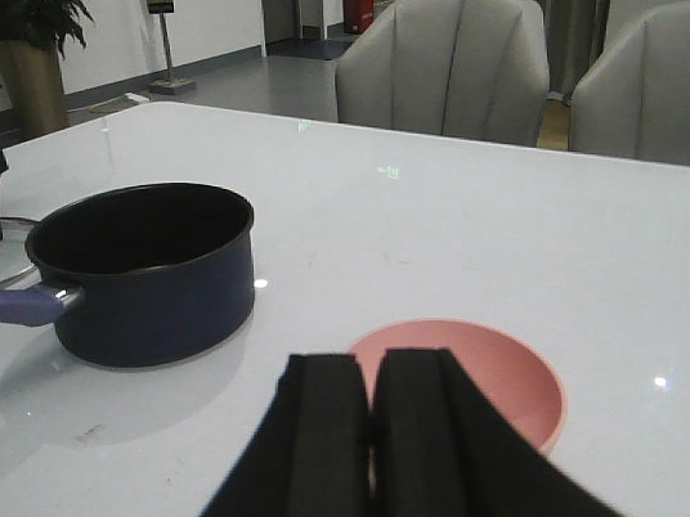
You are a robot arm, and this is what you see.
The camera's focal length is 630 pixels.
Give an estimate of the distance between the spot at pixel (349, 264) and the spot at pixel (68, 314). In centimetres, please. 25.7
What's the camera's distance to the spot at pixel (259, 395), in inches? 17.8
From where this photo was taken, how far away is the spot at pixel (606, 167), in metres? 0.834
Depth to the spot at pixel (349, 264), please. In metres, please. 0.616
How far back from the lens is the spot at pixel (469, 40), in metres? 1.370
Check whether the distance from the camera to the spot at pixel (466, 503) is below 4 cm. No.
